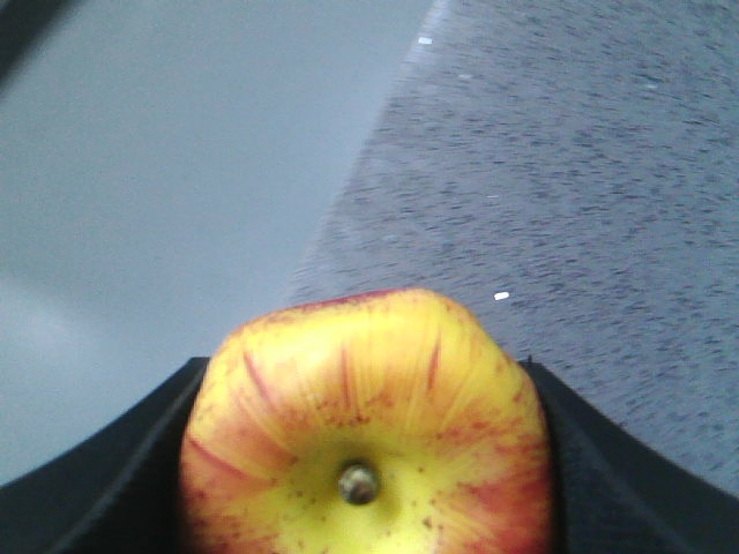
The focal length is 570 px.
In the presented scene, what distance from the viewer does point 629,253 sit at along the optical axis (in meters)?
0.249

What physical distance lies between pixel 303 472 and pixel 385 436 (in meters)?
0.014

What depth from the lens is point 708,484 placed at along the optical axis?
0.075 m

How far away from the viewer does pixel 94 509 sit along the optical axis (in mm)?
73

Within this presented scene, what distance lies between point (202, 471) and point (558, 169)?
0.710ft

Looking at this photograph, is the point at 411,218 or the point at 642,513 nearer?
the point at 642,513

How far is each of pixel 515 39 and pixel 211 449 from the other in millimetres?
247

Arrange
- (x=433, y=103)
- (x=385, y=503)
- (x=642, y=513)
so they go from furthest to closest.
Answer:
(x=433, y=103), (x=385, y=503), (x=642, y=513)

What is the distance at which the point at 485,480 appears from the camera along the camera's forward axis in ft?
0.295

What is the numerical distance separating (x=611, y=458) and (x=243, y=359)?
0.186 ft

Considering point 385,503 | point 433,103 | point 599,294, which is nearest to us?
point 385,503

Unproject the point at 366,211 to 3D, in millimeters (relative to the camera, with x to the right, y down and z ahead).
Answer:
(-1, -21, 261)

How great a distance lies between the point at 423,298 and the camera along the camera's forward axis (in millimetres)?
93

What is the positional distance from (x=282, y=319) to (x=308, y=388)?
0.044ft

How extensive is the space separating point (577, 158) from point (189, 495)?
22.6 centimetres

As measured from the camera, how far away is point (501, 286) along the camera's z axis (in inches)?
9.83

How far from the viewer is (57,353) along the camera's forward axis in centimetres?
105.4

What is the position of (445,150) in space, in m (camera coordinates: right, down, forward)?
(0.035, -0.050, 0.264)

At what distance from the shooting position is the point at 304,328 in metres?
0.090

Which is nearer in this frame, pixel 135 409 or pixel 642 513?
pixel 642 513

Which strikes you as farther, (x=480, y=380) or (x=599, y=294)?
(x=599, y=294)

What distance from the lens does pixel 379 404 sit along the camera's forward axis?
0.287 feet

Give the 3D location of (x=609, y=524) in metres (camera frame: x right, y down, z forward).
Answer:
(0.031, 0.035, 0.075)
